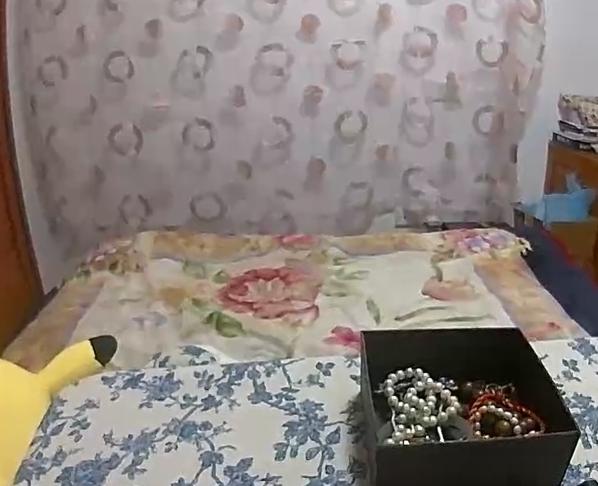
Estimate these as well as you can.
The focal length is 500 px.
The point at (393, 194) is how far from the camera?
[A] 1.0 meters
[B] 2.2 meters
B
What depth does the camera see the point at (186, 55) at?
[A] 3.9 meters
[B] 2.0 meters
B
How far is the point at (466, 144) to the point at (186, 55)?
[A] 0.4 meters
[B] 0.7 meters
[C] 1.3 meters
C
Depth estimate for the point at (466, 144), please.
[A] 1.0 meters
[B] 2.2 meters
B
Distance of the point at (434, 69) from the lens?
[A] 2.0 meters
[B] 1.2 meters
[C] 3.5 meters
A
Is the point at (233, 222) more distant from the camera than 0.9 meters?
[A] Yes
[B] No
A
